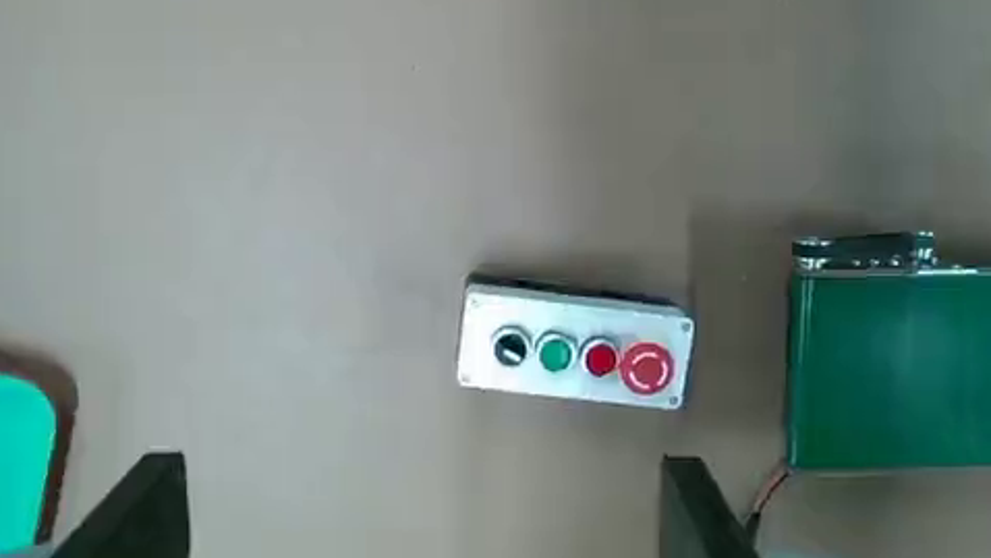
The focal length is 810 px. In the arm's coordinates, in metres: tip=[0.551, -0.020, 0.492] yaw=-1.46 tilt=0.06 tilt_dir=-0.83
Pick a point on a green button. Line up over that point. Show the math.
Green button: pixel (558, 351)
Where the gripper would land: (444, 213)
Offset right in the picture ≈ 0.083 m
Offset up in the picture ≈ -0.094 m
Picture right, in the arm's axes = (cos(yaw), sin(yaw)) = (cos(-1.46), sin(-1.46)) = (0.111, -0.994)
Picture up, in the arm's axes = (-sin(yaw), cos(yaw)) = (0.994, 0.111)
Move = offset right × picture right + offset up × picture up = 0.083 × (0.111, -0.994) + (-0.094) × (0.994, 0.111) = (-0.084, -0.093) m
Target = tip + move = (0.551, -0.020) + (-0.084, -0.093) = (0.467, -0.113) m
Length of the move = √((-0.084)² + (-0.093)²) = 0.125 m
Already lined up (within 0.02 m)? 0.125 ≥ 0.02, so no
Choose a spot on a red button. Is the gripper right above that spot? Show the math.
Red button: pixel (645, 368)
Where the gripper would land: (444, 213)
Offset right in the picture ≈ 0.144 m
Offset up in the picture ≈ -0.104 m
Picture right, in the arm's axes = (cos(yaw), sin(yaw)) = (cos(-1.46), sin(-1.46)) = (0.111, -0.994)
Picture up, in the arm's axes = (-sin(yaw), cos(yaw)) = (0.994, 0.111)
Move = offset right × picture right + offset up × picture up = 0.144 × (0.111, -0.994) + (-0.104) × (0.994, 0.111) = (-0.087, -0.155) m
Target = tip + move = (0.551, -0.020) + (-0.087, -0.155) = (0.464, -0.175) m
Length of the move = √((-0.087)² + (-0.155)²) = 0.178 m
Lined up (within 0.02 m)? 0.178 ≥ 0.02, so no
